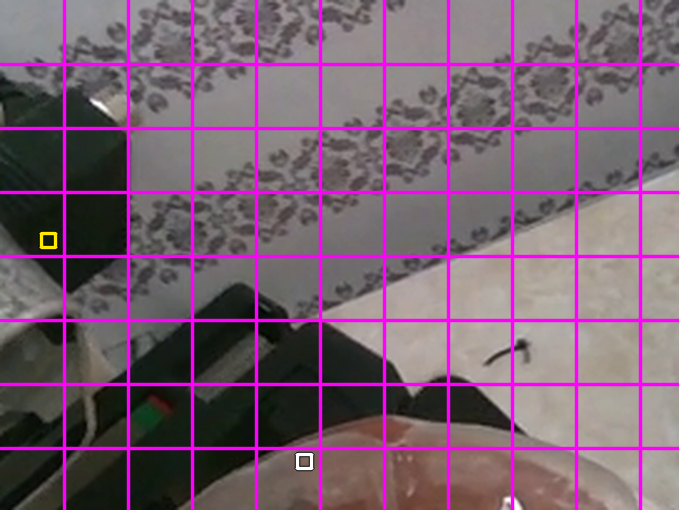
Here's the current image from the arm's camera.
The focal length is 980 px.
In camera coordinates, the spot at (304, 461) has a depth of 3.1 inches.
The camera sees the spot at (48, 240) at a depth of 3.5 inches.
